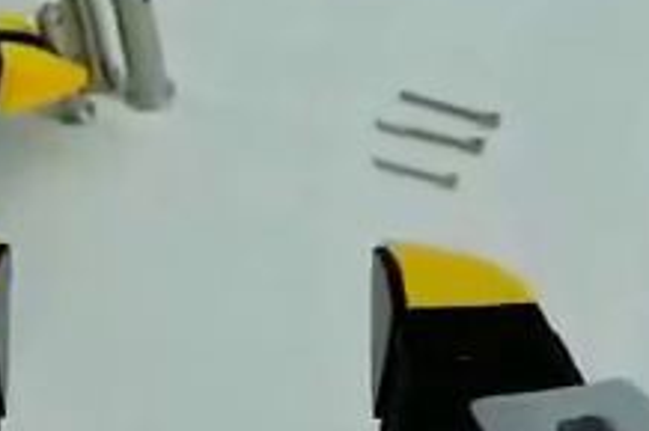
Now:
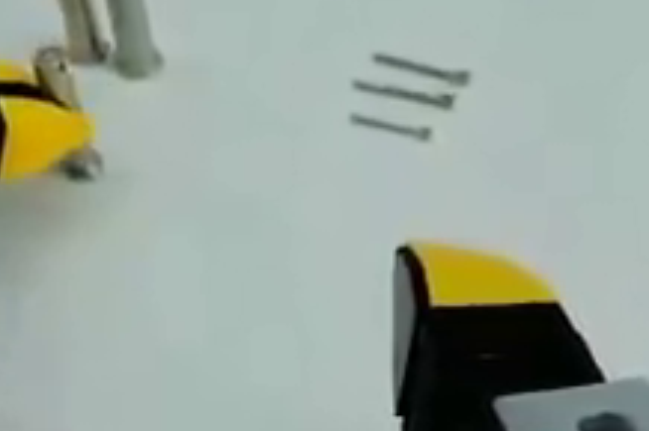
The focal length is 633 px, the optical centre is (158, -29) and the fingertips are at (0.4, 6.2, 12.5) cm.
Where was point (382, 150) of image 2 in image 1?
[406, 196]
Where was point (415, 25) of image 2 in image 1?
[440, 58]
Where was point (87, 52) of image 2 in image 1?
[96, 77]
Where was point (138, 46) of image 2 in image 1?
[149, 76]
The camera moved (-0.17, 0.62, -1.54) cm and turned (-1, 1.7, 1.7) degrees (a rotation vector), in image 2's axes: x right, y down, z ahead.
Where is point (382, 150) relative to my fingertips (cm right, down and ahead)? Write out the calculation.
Same point in image 1: (406, 196)
Lens distortion: too large to triangulate
Estimated depth ≈ 25.5 cm
Right of the camera ≈ 9.7 cm
Down from the camera ≈ 7.8 cm
From the fingertips = (right, down, depth) − fingertips = (9.7, 7.8, 25.5) − (0.4, 6.2, 12.5) = (9.3, 1.6, 13.0) cm
Between the fingers? no
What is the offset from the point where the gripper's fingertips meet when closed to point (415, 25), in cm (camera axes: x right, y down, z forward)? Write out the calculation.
Same point in image 1: (440, 58)
Lens distortion: too large to triangulate
Estimated depth ≈ 33.4 cm
Right of the camera ≈ 14.4 cm
Down from the camera ≈ 3.0 cm
From the fingertips = (right, down, depth) − fingertips = (14.4, 3.0, 33.4) − (0.4, 6.2, 12.5) = (14.0, -3.2, 20.9) cm
Between the fingers? no
